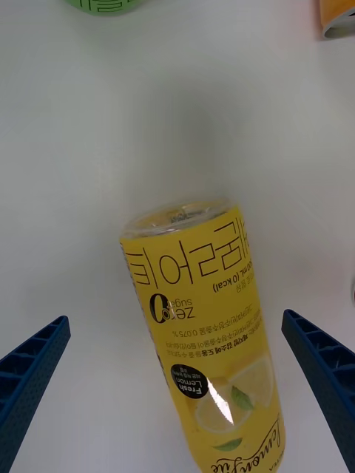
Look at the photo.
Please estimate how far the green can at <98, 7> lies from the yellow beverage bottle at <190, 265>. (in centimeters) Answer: 13.3
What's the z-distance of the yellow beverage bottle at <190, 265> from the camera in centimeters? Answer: 12.2
